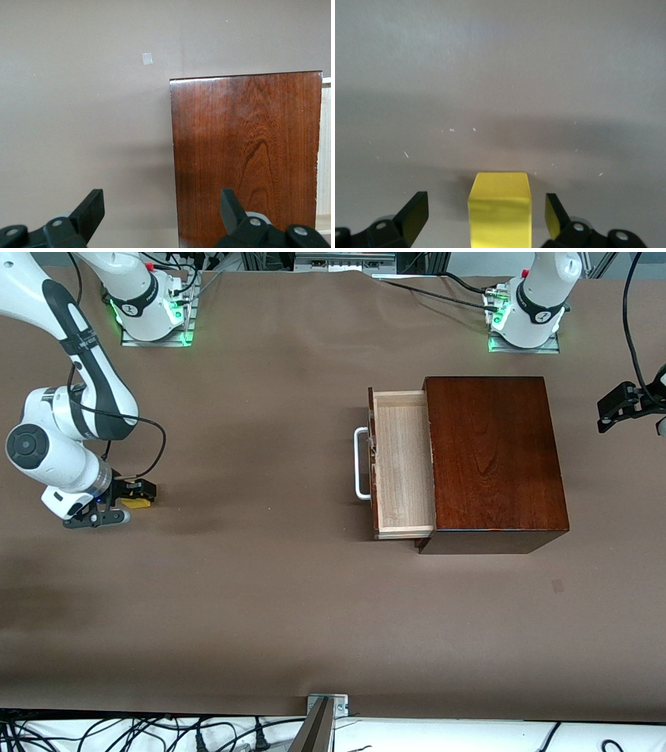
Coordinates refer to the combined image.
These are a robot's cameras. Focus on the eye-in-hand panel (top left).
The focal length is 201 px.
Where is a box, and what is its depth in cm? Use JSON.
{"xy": [245, 155], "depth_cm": 35.4}
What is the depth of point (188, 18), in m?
0.519
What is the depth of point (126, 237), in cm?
61.3
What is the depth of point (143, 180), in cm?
58.5
